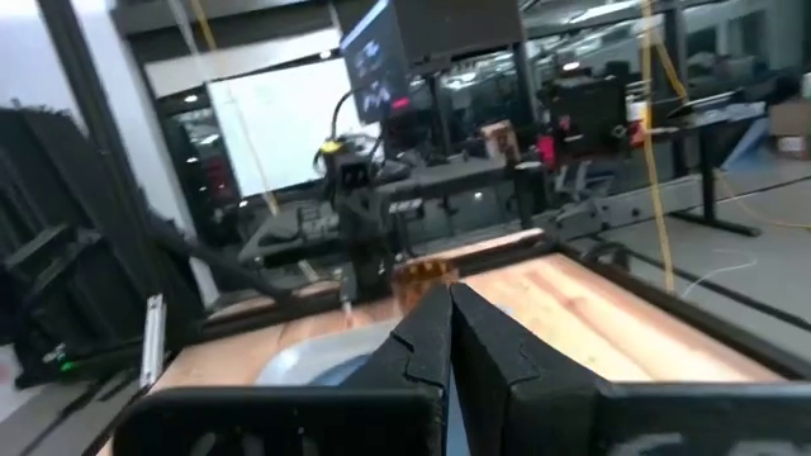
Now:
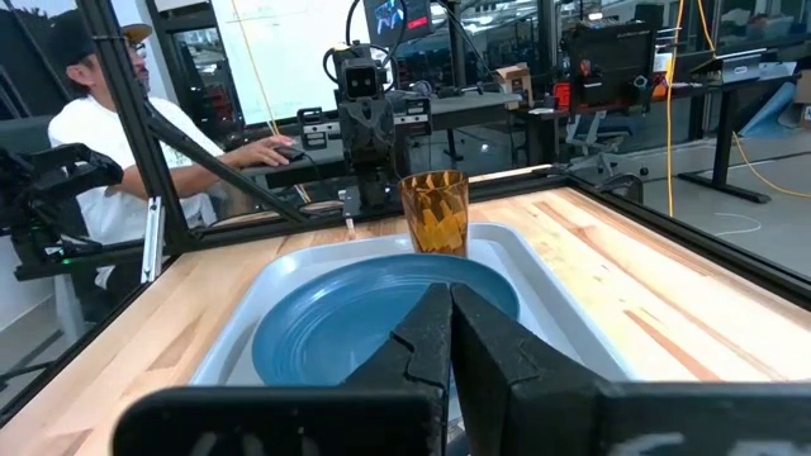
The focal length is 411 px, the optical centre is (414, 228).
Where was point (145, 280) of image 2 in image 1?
[145, 382]
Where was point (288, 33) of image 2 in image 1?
[281, 108]
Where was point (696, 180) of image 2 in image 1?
[687, 217]
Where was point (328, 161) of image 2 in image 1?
[324, 240]
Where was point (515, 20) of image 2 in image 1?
[495, 76]
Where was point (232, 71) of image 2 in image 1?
[228, 146]
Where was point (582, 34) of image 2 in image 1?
[558, 93]
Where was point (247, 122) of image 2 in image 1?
[244, 194]
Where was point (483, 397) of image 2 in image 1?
on the gripper
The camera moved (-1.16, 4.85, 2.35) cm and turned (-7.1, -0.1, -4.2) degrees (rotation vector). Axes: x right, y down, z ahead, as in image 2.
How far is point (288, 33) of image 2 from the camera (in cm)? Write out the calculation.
In image 1: (281, 108)
Lens distortion: small
With the camera's turn undone = (281, 108) rotated by (7.1, 0.1, 4.2) degrees = (287, 40)
Disparity in y = 40 - 33 = 7 px, too small to triangulate
Depth ≈ 286.9 cm
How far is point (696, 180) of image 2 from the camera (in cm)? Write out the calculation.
In image 1: (687, 217)
Lens distortion: small
With the camera's turn undone = (687, 217) rotated by (7.1, 0.1, 4.2) degrees = (692, 186)
Disparity in y = 186 - 180 = 6 px, too small to triangulate
Depth ≈ 306.5 cm
